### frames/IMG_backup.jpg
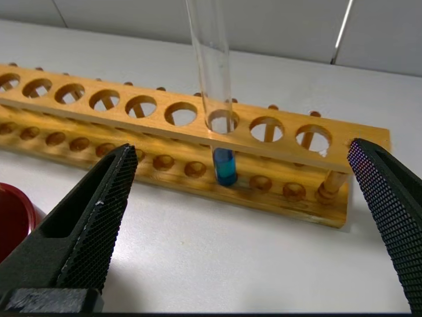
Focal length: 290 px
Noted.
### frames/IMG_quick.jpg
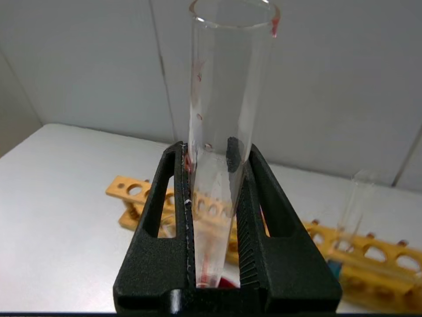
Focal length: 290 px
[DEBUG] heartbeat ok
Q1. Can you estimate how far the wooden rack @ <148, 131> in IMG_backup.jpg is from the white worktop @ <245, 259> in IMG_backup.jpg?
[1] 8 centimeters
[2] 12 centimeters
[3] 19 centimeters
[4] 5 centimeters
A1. [2]

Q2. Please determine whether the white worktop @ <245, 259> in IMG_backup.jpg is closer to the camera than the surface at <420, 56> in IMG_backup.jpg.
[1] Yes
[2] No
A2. [1]

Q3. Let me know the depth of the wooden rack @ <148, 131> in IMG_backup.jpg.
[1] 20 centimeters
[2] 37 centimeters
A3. [1]

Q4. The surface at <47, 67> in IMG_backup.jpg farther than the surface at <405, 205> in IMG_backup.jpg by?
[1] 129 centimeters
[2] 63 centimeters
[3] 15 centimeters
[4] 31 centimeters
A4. [4]

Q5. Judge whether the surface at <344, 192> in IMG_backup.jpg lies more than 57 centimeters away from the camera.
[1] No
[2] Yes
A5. [1]

